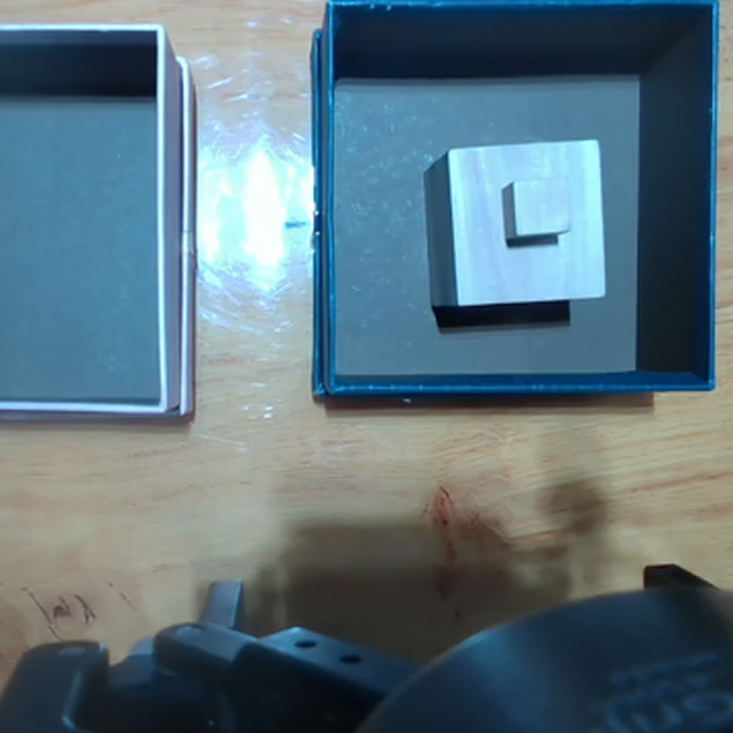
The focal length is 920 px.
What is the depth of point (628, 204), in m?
0.42
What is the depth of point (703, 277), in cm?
35.6
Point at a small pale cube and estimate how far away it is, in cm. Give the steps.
Location: (538, 212)
Endpoints: (503, 213), (568, 206)
Size in the image = √((568 - 503)² + (213 - 206)²) = 65 px
Physical size ≈ 2.3 cm
Depth = focal length × physical size / size in the image = 920 × 2.3 / 65 = 32.6 cm
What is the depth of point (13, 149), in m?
0.42
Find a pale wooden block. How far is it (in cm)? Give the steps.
Location: (516, 253)
Endpoints: (511, 144), (520, 303)
Size in the image = √((520 - 511)² + (303 - 144)²) = 159 px
Physical size ≈ 6.1 cm
Depth = focal length × physical size / size in the image = 920 × 6.1 / 159 = 35.3 cm
